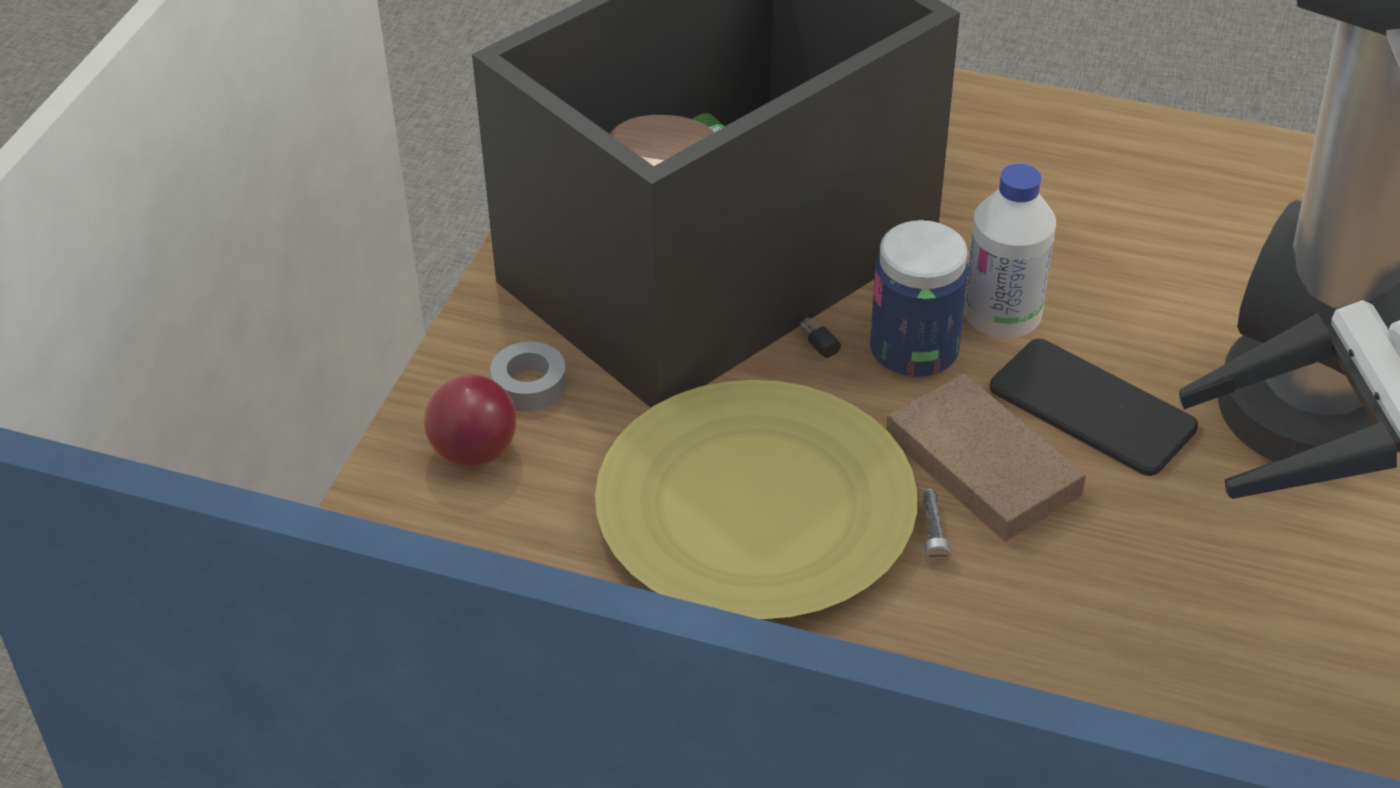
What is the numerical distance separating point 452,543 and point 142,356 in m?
0.84

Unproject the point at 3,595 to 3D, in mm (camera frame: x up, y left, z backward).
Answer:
(-106, 367, -1051)

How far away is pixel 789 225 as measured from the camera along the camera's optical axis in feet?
4.84

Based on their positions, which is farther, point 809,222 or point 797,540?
point 809,222

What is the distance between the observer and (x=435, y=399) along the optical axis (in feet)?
4.67

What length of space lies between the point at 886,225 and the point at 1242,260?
0.29m

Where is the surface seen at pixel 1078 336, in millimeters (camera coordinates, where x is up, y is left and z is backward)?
(45, -293, -1548)

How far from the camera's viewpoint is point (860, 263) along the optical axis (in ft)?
5.15

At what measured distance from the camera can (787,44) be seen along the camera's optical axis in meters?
1.64

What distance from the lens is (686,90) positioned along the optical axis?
1609 millimetres

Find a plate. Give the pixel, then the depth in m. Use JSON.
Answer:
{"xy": [756, 498], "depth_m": 1.426}

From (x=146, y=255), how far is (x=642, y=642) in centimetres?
90.1

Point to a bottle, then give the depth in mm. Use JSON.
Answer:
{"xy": [1010, 256], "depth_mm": 1490}

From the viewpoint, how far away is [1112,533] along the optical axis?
140.5cm

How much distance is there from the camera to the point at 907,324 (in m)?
1.47

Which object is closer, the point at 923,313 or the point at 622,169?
the point at 622,169

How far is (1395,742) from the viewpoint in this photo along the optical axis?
1.28 m

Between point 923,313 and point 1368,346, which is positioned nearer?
point 1368,346

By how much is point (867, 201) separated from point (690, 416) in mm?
220
